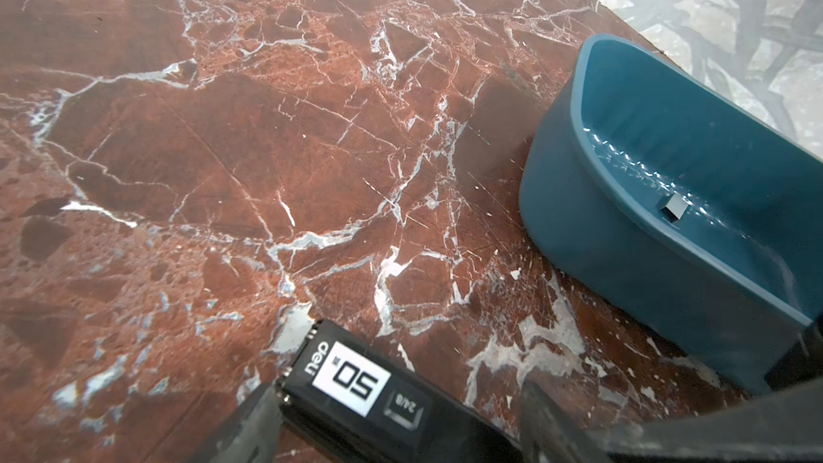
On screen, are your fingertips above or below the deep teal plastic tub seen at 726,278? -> below
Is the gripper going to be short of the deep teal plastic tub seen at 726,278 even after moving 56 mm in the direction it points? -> no
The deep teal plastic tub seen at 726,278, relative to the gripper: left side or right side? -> right
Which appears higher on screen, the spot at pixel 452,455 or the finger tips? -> the finger tips
